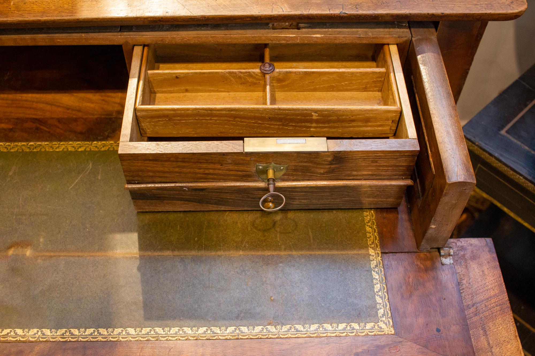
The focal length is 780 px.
Is it the engraved brass strip at x=285, y=145 or the surface at x=229, y=53 that's farther from the camera?
Answer: The surface at x=229, y=53
depth of the wooden tray at x=268, y=97
I need it in inches. No need to be exact.
Answer: 30 in
The engraved brass strip at x=285, y=145 is how far from the wooden tray at x=268, y=97? I need it in inches. No need to be exact.
Answer: 3 in
How far away does the surface at x=253, y=6 sit from the point where this was shot? I need it in inches. No need to be exact.
Answer: 30 in
Tell me the distance between the camera and the surface at x=530, y=280. I need it in inches. No need to be exact.
Answer: 40 in
